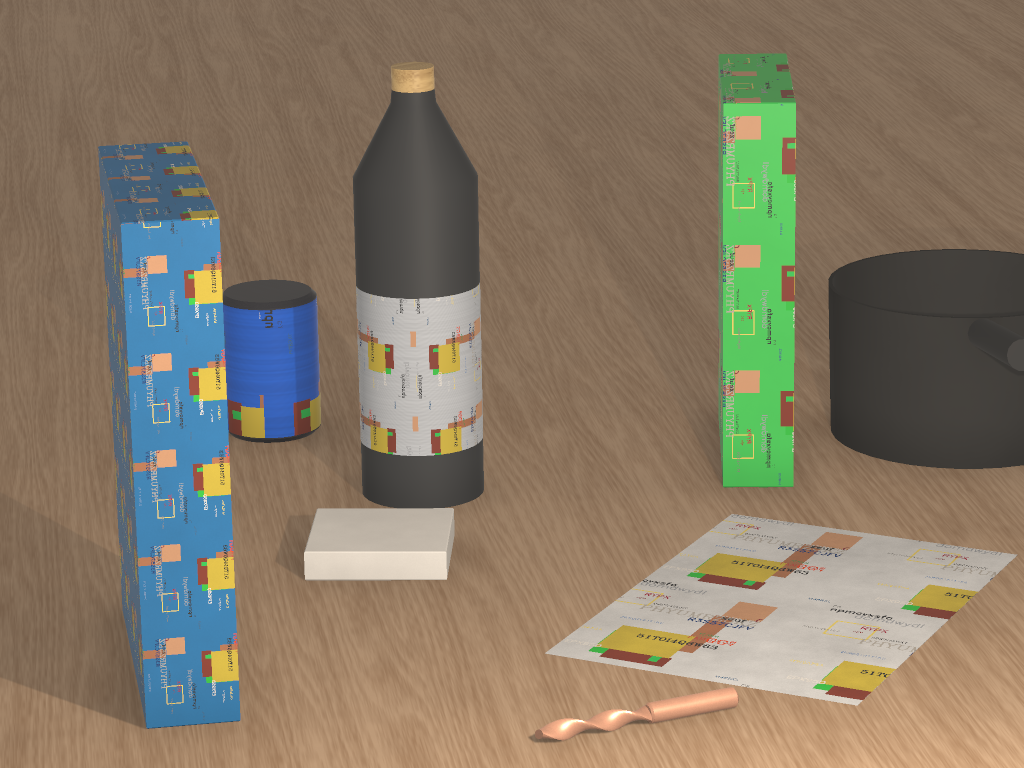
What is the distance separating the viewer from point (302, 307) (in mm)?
2552

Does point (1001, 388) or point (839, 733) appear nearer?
point (839, 733)

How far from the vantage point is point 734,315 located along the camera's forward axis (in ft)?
7.926

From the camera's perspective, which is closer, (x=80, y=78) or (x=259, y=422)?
(x=259, y=422)

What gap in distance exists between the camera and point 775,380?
2428mm

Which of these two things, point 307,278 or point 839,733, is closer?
point 839,733

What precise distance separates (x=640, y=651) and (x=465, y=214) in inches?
15.16

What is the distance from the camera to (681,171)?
11.206ft

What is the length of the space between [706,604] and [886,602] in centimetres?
11.7

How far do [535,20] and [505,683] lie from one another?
2.214 m

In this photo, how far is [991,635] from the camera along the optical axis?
216.1 cm

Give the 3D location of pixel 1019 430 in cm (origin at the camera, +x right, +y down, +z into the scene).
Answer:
(37.0, 3.4, 248.1)

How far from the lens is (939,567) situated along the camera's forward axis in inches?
89.88

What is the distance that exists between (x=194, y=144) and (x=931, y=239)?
85.0 centimetres

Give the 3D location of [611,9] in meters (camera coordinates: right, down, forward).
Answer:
(0.125, -0.471, 4.280)

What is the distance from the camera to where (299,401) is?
2.569m

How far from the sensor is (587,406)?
2650mm
